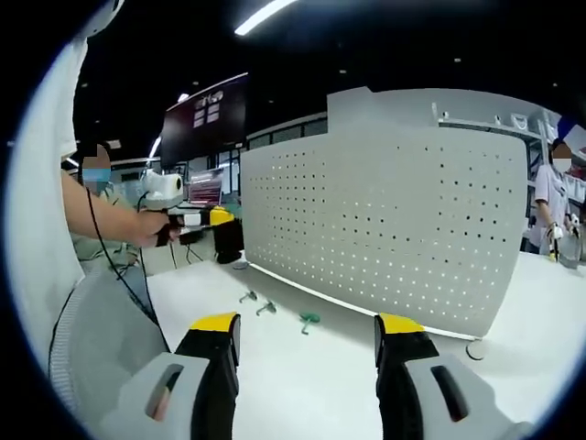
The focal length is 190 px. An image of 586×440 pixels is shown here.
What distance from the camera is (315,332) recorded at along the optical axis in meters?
0.326

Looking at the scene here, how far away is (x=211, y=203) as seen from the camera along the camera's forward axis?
82.9 cm

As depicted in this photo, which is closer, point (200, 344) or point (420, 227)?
point (200, 344)

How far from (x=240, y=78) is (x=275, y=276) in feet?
2.610

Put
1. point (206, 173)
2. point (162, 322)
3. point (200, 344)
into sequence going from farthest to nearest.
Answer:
point (206, 173), point (162, 322), point (200, 344)

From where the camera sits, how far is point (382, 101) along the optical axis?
231.8 centimetres

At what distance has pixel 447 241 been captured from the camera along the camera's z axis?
9.98 inches

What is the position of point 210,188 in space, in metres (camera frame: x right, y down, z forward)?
(-0.453, -0.178, 0.846)

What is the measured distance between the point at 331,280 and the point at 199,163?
412.3 cm

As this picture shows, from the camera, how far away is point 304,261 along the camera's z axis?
0.464m

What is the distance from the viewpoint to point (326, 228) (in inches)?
16.01

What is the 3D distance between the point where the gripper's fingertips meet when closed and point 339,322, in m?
0.271

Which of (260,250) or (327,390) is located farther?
(260,250)

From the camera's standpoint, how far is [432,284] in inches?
10.91

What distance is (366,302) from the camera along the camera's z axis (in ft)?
1.216

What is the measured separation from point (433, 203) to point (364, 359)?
27.7cm

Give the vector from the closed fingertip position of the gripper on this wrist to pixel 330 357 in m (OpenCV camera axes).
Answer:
(0.033, 0.161, 0.135)

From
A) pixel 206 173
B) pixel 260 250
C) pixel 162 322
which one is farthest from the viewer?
pixel 206 173

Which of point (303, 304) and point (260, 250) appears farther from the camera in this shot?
point (260, 250)

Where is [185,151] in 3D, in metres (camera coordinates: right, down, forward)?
(-0.577, -0.357, 0.765)

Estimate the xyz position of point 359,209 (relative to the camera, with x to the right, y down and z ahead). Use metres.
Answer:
(0.103, -0.029, 0.352)

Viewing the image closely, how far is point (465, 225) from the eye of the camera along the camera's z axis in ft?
0.751

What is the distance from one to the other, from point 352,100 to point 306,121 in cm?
141.9

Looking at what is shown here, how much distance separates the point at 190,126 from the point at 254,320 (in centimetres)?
88.0

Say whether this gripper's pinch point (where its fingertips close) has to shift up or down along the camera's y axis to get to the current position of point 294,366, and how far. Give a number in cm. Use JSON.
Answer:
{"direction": "down", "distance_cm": 16.4}

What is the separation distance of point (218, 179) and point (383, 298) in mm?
810

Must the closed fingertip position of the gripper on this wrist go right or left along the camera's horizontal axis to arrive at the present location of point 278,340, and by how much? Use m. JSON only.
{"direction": "left", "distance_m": 0.057}
